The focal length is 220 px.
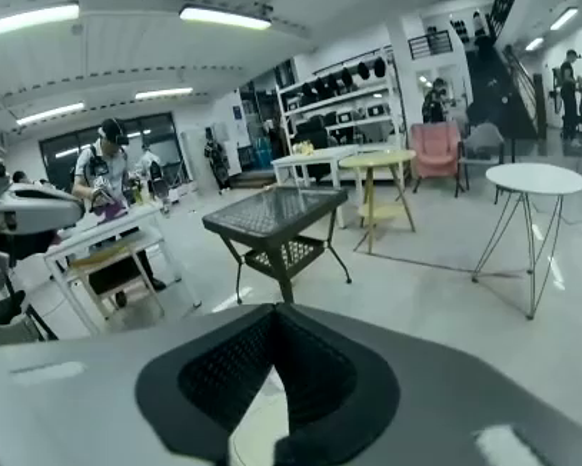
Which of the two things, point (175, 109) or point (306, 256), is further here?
point (175, 109)

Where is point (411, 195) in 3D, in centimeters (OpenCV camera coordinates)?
(151.4, -43.9, 251.2)

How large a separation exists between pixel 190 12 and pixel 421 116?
3.208m

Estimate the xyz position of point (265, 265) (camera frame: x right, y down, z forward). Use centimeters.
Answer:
(-13.8, 17.6, 117.0)

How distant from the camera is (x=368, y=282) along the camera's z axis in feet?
4.600

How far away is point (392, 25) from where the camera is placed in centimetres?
205.2

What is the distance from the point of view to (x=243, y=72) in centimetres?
400.4

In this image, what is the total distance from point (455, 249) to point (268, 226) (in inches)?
56.31

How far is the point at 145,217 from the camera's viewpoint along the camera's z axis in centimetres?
111.5

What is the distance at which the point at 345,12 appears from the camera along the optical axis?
227.6cm

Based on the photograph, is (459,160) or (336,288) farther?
(459,160)

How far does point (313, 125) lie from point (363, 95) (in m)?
0.890

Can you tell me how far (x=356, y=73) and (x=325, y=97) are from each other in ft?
2.039

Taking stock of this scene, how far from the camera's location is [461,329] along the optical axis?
35.58 inches

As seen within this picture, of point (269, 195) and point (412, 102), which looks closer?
point (269, 195)

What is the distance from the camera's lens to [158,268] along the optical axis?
212.3 centimetres

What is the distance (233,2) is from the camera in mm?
1659

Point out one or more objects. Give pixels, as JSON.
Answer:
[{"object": "bin", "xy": [249, 425]}]
